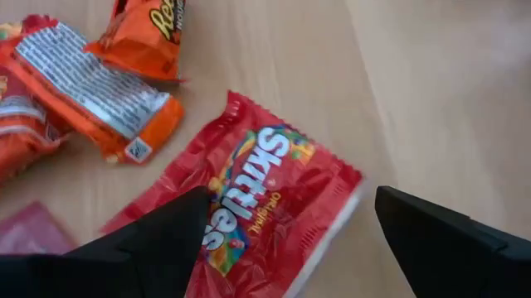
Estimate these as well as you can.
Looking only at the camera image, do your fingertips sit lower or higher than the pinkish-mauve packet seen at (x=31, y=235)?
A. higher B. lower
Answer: A.
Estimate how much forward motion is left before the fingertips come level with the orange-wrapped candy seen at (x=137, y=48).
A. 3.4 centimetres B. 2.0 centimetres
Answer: B.
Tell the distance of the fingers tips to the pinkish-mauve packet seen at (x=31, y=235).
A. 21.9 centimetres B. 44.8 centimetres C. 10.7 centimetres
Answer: C.
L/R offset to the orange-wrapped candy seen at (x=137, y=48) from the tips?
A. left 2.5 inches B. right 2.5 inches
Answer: A.
